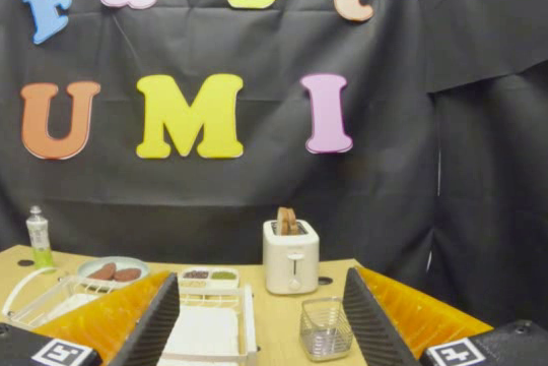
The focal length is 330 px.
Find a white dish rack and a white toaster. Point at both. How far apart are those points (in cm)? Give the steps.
White dish rack: at (208, 356), depth ≈ 34.0 cm
White toaster: at (289, 249), depth ≈ 70.4 cm
Gap in the image plane ≈ 13.9 cm
Depth gap = 70.4 - 34.0 = 36.4 cm
Distance = √(gap in the image plane² + depth gap²) = √(13.9² + 36.4²) = 39.0 cm
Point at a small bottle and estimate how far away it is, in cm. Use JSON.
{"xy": [37, 224], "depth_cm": 66.7}
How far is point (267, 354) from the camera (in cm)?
44.2
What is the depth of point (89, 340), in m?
0.076
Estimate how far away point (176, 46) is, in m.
1.041
